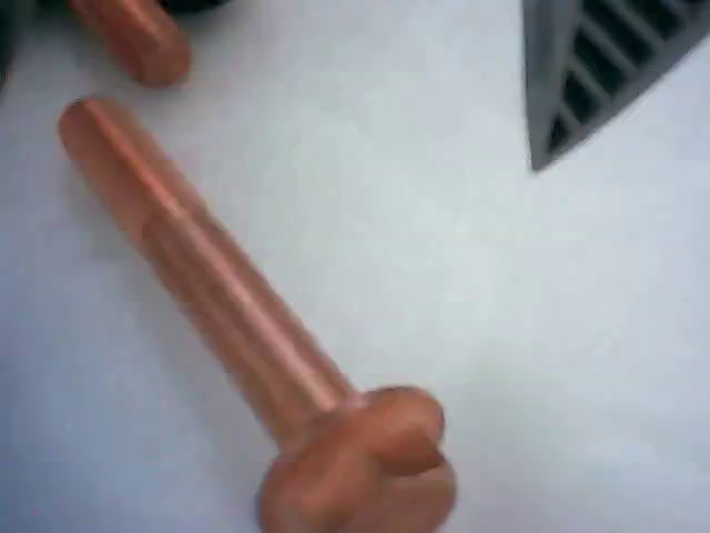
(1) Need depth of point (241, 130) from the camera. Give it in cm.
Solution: 15.4 centimeters
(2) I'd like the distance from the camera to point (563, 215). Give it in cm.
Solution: 14.9 centimeters
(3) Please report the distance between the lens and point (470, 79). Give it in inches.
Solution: 5.4 inches
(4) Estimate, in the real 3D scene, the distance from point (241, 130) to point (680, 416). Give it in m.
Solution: 0.177 meters
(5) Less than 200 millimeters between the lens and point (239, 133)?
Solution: yes
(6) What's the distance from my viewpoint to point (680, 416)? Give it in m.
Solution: 0.176 meters
